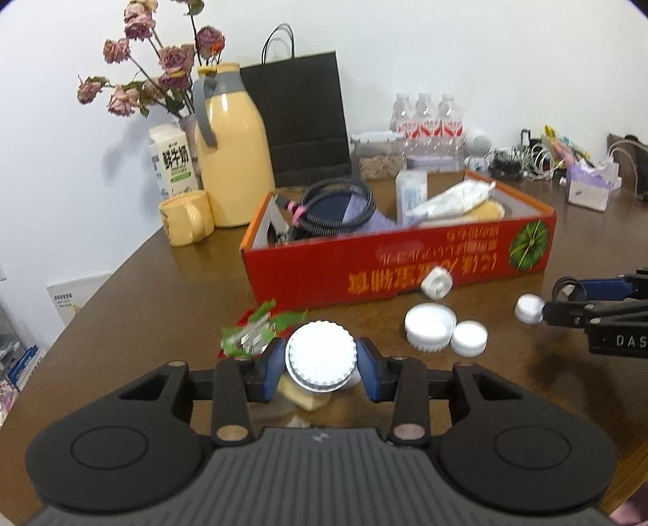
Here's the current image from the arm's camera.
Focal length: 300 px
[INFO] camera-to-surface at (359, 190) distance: 0.326 metres.
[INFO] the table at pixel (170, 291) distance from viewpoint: 0.352 metres.
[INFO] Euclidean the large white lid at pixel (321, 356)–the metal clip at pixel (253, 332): 0.078 metres.
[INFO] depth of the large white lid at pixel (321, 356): 0.147 metres.
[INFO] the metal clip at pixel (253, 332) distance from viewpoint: 0.208 metres.
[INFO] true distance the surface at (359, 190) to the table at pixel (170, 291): 0.262 metres.
